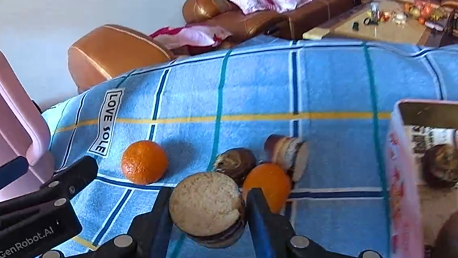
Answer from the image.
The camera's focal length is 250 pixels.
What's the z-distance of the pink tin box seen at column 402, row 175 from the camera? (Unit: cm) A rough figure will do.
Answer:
12 centimeters.
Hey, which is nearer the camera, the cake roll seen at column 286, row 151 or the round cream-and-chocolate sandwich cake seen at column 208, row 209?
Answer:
The round cream-and-chocolate sandwich cake.
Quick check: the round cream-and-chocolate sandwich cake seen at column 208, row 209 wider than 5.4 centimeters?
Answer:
Nope.
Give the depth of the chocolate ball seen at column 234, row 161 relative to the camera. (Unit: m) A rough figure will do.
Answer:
0.20 meters.
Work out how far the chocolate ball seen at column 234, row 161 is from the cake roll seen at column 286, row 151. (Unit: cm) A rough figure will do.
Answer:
4 centimeters.
